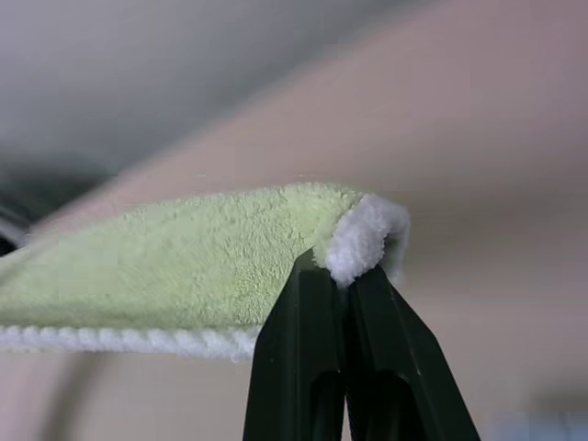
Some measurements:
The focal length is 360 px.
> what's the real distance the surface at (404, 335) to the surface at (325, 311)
1.5cm
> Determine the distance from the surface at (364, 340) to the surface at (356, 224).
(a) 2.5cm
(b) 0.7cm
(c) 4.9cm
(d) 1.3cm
(a)
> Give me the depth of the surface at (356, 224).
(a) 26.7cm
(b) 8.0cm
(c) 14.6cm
(b)
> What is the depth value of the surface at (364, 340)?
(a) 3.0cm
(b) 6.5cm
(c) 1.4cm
(b)
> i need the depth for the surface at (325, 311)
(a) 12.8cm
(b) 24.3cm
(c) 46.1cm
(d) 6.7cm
(d)
